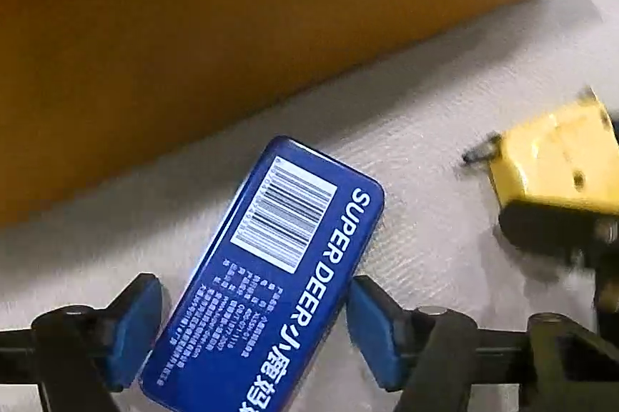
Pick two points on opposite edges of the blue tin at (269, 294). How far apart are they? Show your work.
Actual size ≈ 4.2 cm
Opposite edges: (202, 258), (330, 327)
Size in pixels = √((330 − 202)² + (327 − 258)²) = 145 px
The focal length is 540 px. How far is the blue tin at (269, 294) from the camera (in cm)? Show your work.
Depth = focal length × actual size / size in pixels = 540 × 4.2 / 145 = 15.6 cm
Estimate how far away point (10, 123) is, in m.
0.12
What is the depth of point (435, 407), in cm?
6.8
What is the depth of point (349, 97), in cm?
19.4
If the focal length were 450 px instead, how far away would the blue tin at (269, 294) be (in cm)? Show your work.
Depth = focal length × actual size / size in pixels = 450 × 4.2 / 145 = 13.0 cm
